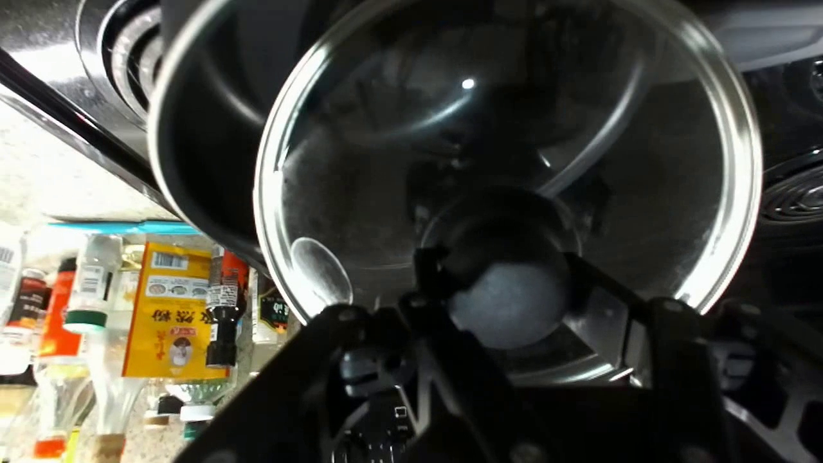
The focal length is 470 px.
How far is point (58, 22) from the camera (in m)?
0.244
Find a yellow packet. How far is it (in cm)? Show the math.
Pixel: (170, 333)
Opposite edges: (175, 378), (181, 247)
Size in the image = sqrt((181 - 175)^2 + (378 - 247)^2) = 131 px
Real size ≈ 16.7 cm
Depth = focal length * real size / size in the image = 470 * 16.7 / 131 = 59.9 cm
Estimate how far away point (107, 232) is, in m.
0.561
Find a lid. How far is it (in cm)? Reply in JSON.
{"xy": [193, 412], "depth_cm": 60.4}
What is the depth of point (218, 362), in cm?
57.1
